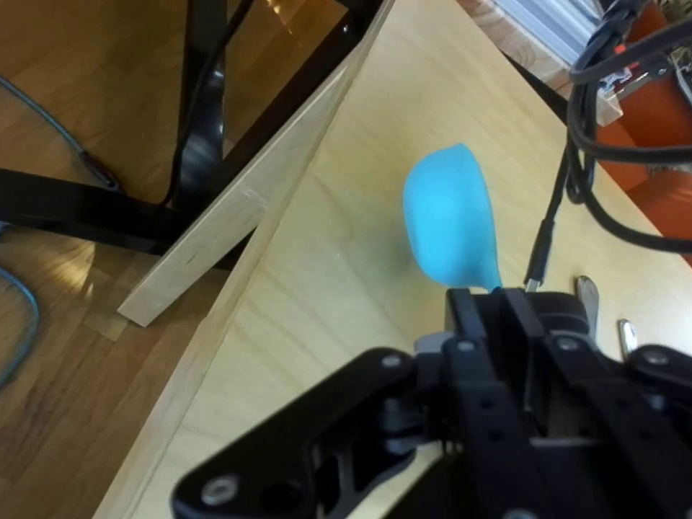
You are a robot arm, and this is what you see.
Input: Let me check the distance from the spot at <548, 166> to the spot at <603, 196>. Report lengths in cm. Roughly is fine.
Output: 11
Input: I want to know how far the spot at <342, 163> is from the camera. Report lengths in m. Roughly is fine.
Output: 0.29
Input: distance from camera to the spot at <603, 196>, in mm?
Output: 517
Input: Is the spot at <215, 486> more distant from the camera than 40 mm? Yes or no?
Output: yes
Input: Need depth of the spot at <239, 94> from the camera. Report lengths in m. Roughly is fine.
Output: 1.34
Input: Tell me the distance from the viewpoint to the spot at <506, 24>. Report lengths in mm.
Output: 548
